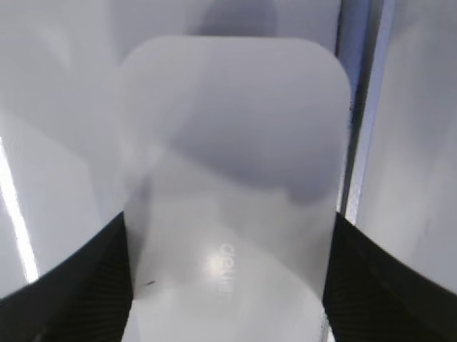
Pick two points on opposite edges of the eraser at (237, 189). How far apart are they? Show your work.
True span ≈ 5.8 cm
Opposite edges: (129, 189), (338, 189)
Apparent span = 338 − 129 = 209 px
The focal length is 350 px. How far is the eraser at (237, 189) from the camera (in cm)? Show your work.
Depth = focal length × true span / apparent span = 350 × 5.8 / 209 = 9.7 cm
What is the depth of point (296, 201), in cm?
9.8
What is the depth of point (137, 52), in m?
0.091
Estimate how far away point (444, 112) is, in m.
0.148
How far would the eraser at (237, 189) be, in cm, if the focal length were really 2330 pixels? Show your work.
Depth = focal length × true span / apparent span = 2330 × 5.8 / 209 = 64.7 cm
